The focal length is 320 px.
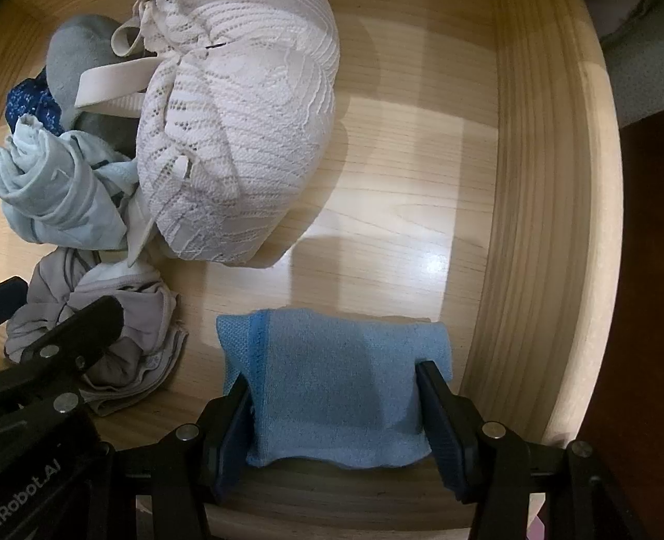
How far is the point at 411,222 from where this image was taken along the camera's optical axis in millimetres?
140

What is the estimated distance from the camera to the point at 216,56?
80 mm

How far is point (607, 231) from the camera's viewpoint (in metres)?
0.066

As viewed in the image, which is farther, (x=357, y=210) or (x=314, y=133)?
(x=357, y=210)

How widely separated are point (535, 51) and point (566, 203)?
0.252ft

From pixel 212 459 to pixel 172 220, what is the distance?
0.220ft

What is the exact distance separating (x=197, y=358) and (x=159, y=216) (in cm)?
8.2

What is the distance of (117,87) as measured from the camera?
0.073 metres

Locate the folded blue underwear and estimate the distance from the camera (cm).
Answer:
(334,381), 9.8 cm

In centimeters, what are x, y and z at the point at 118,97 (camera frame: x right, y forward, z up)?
(-6.9, 7.5, 5.7)

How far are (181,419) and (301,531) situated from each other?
0.079 m

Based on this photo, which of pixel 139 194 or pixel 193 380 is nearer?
pixel 139 194

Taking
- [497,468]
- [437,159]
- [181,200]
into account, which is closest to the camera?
[497,468]

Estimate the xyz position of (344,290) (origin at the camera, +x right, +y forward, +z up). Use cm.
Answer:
(0.5, 14.1, -0.9)

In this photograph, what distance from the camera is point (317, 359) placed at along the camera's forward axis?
0.328 ft

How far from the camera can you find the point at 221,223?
3.53 inches

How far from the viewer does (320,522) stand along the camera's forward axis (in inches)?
3.00

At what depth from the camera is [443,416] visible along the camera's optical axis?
8.0 cm
